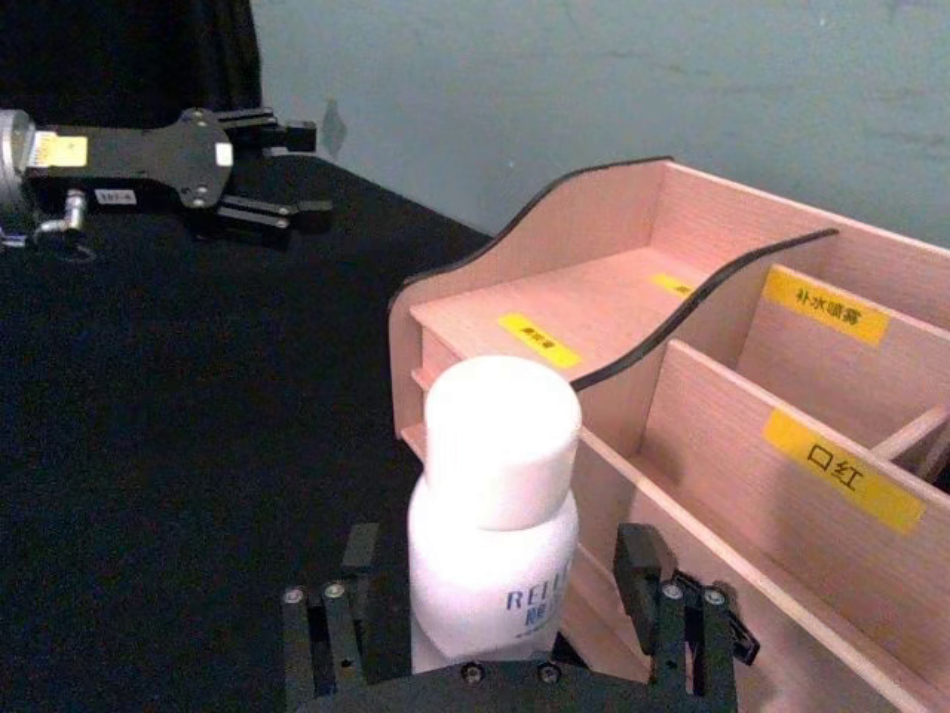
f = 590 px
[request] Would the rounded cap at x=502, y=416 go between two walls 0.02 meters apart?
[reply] No
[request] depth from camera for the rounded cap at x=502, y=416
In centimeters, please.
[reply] 12.5
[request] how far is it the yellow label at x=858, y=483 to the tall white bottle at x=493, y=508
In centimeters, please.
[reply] 12.9
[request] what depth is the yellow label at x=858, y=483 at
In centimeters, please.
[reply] 18.2
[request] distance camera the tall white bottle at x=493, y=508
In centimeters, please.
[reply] 12.7
